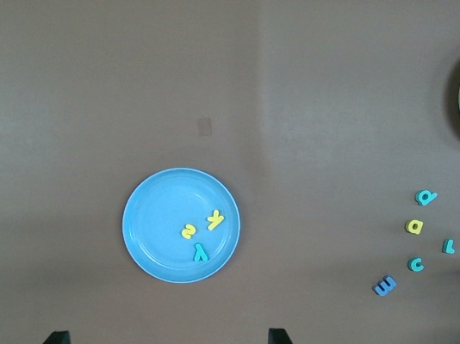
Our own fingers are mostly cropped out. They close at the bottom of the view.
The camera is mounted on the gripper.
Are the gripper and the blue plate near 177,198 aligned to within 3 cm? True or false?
false
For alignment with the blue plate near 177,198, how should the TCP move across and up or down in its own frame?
Left by 17 mm, up by 46 mm.
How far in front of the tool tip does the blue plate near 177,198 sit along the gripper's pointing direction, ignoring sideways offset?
Approximately 418 mm.
